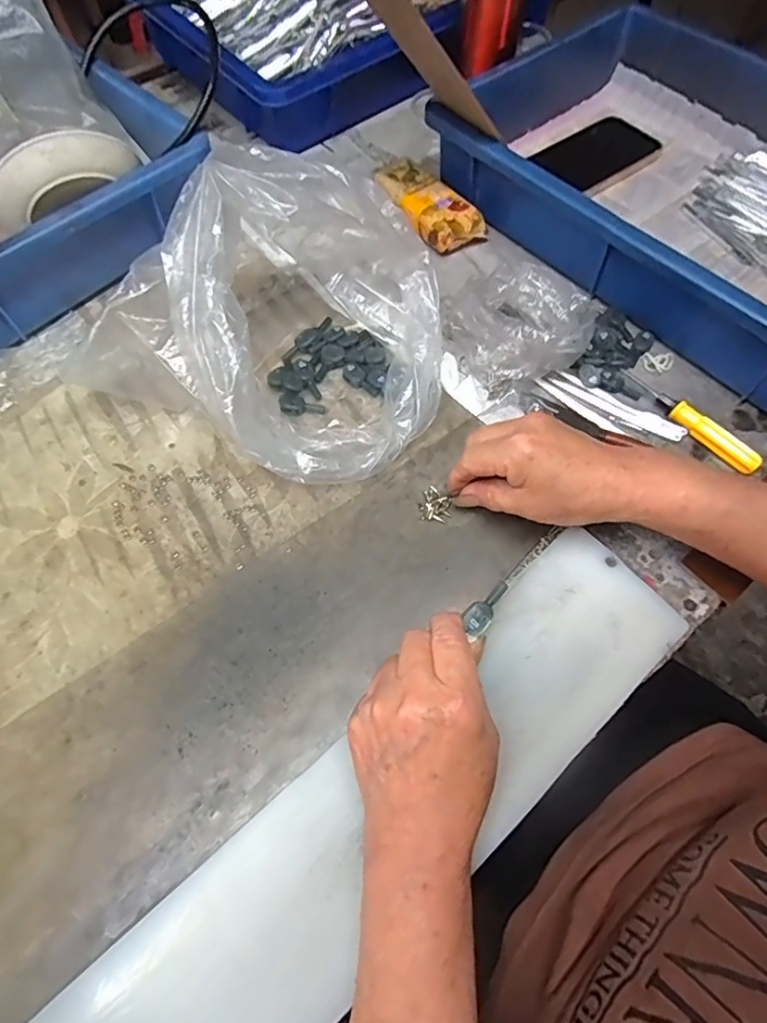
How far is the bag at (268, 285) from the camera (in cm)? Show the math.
Opposite edges: (299, 156), (299, 482)
Real size: about 23.0 cm
Apparent size = 482 - 156 = 326 px
Focal length: about 540 px
Depth = focal length * real size / apparent size = 540 * 23.0 / 326 = 38.1 cm
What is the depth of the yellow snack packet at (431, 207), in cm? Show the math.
Opposite edges: (389, 164), (469, 245)
Real size: about 10.6 cm
Apparent size = sqrt((469 - 389)^2 + (245 - 164)^2) = 114 px
Depth = focal length * real size / apparent size = 540 * 10.6 / 114 = 50.2 cm
